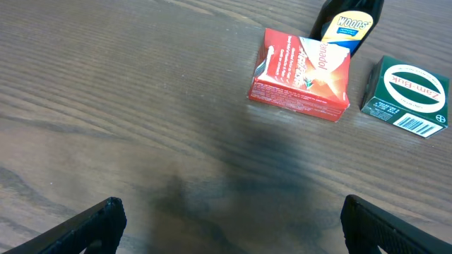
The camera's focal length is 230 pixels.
Query: Scanning this image right to left, as in Arabic, would you reach the dark green Zam-Buk box located at (x=407, y=91) before or after the centre?
Result: Before
Query: Which way should the camera pan to bring the dark bottle located at (x=349, y=17) to the middle of the frame: left or right?
Result: Right
